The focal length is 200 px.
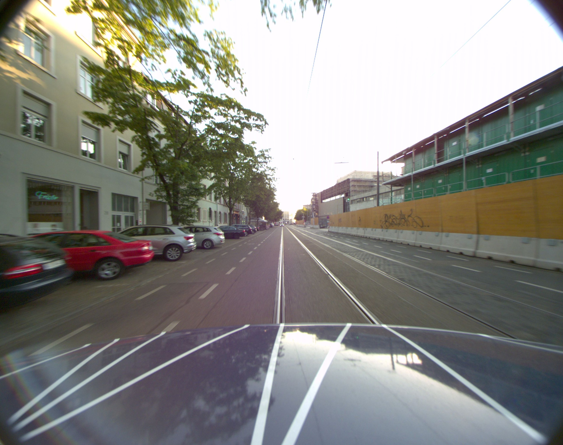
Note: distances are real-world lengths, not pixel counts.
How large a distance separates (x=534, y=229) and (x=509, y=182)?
27.1ft

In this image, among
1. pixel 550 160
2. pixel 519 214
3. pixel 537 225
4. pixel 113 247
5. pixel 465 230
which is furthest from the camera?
pixel 550 160

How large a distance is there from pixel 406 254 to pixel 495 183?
29.3 ft

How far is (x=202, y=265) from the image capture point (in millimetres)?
8395

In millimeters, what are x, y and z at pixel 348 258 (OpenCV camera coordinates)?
(3058, 1567, 9222)

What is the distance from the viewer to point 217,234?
12.6m

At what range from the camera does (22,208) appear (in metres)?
8.06

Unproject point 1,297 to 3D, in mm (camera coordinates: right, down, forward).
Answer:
(-4345, 1121, 3053)

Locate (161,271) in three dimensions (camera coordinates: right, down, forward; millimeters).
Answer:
(-4523, 1737, 7371)

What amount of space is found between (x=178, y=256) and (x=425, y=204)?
13.8 meters

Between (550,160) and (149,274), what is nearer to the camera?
(149,274)

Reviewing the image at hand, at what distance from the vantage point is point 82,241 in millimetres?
6030

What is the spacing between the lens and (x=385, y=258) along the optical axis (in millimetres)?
9161

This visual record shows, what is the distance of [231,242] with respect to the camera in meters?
17.5

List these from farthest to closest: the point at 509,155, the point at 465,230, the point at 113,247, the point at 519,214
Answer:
the point at 509,155 → the point at 465,230 → the point at 519,214 → the point at 113,247

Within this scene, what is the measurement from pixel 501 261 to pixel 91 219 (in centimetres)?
1987

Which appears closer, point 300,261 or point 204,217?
point 300,261

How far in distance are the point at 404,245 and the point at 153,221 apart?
20793 mm

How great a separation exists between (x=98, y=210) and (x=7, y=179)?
3844 millimetres

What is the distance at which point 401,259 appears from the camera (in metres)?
8.96

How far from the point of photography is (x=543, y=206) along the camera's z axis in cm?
648

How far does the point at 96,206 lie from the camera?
11.3 meters

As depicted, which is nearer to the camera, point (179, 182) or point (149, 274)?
point (149, 274)
